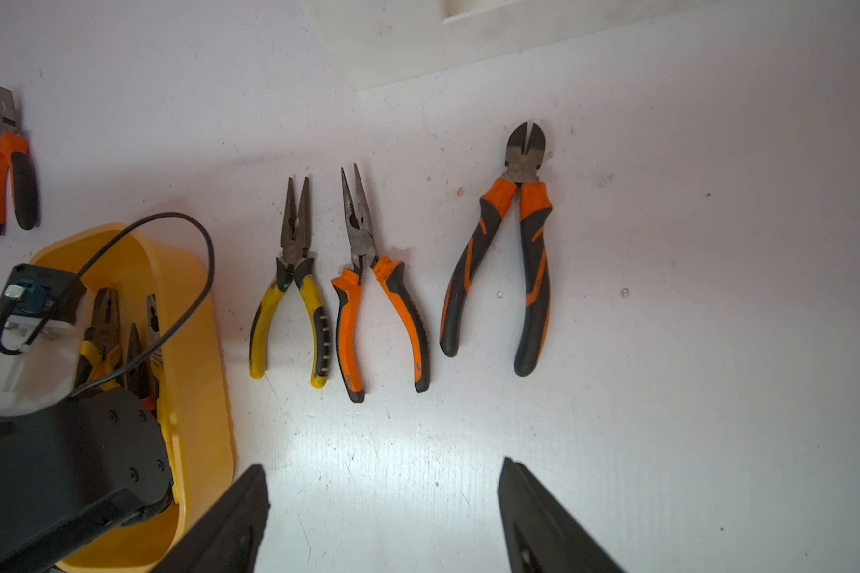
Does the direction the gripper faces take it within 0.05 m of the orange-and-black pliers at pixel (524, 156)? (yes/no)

no

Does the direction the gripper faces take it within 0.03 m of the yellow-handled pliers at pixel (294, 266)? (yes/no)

no

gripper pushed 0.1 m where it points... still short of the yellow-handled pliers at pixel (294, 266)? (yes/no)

yes

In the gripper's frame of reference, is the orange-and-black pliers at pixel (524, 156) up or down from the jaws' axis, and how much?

It's 0.066 m up.

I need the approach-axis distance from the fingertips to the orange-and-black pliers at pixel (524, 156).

The orange-and-black pliers at pixel (524, 156): 0.180 m.

